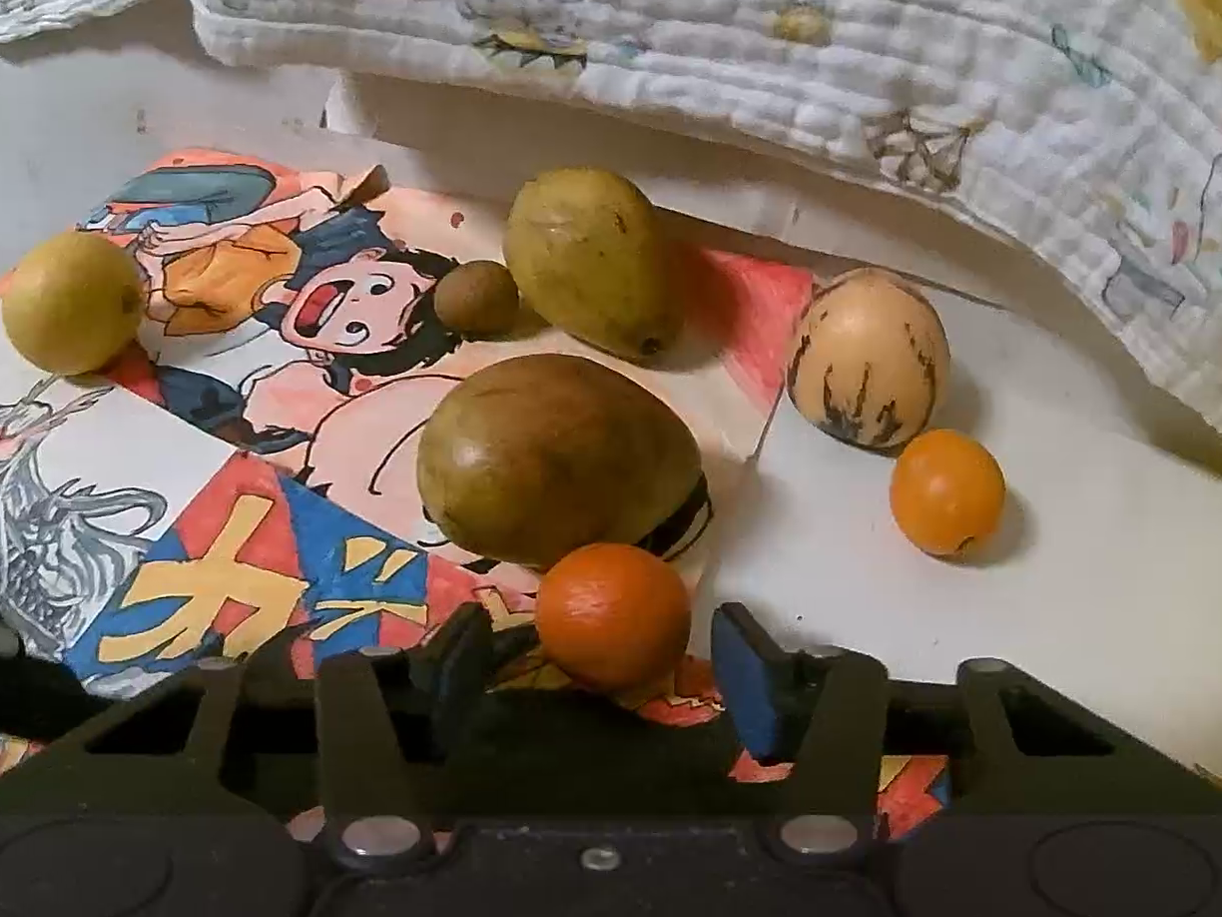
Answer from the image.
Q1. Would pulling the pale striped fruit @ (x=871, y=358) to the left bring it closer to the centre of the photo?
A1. Yes

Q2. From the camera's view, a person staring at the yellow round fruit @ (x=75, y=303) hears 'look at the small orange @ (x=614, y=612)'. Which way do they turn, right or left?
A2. Right

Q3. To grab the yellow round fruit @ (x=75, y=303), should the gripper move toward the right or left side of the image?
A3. Left

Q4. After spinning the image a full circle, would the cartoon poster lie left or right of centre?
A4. Left

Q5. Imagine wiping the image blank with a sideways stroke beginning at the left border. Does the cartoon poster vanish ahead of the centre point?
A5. Yes

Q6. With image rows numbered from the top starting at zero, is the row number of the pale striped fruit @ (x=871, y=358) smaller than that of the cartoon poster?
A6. Yes

